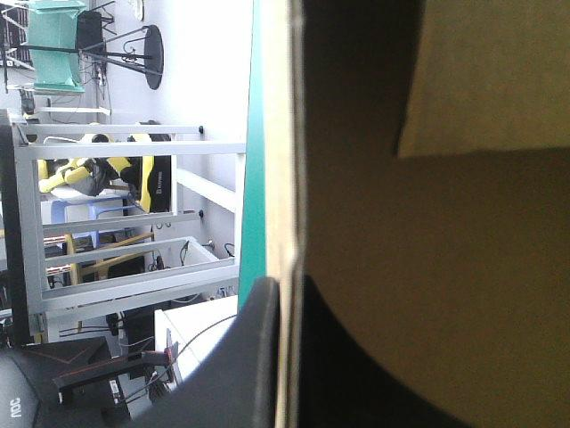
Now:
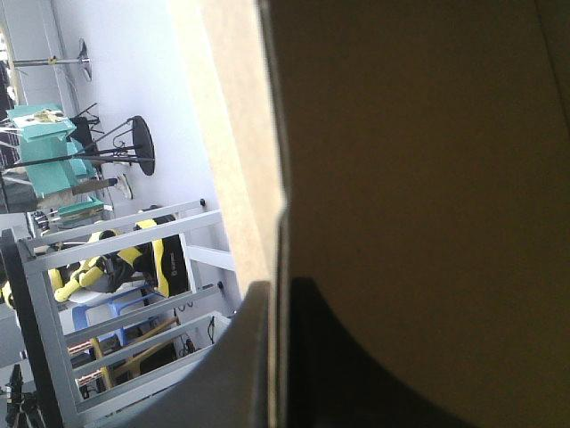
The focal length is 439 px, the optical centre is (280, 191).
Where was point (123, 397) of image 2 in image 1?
[87, 295]
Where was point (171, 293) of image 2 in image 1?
[152, 210]
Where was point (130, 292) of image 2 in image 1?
[112, 199]
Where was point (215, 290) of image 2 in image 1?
[195, 217]
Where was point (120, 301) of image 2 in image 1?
[101, 206]
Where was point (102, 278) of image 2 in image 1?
[87, 179]
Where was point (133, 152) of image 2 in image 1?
[142, 61]
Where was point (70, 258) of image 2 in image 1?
[61, 153]
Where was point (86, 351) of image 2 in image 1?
[59, 245]
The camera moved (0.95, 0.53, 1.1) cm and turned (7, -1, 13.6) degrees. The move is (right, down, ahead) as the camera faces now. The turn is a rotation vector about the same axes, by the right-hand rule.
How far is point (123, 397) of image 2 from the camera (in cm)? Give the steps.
Match in image 1: (87, 295)
Lens distortion: small
Without the rotation = (87, 295) rotated by (-7, 1, -13.6) degrees = (125, 396)
Parallax in x = 125 - 123 = 2 px, too small to triangulate
Estimated depth ≈ 187.4 cm
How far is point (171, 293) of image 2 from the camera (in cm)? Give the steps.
Match in image 1: (152, 210)
Lens distortion: small
Without the rotation = (152, 210) rotated by (-7, 1, -13.6) degrees = (173, 293)
Parallax in x = 173 - 171 = 2 px, too small to triangulate
Estimated depth ≈ 356.9 cm
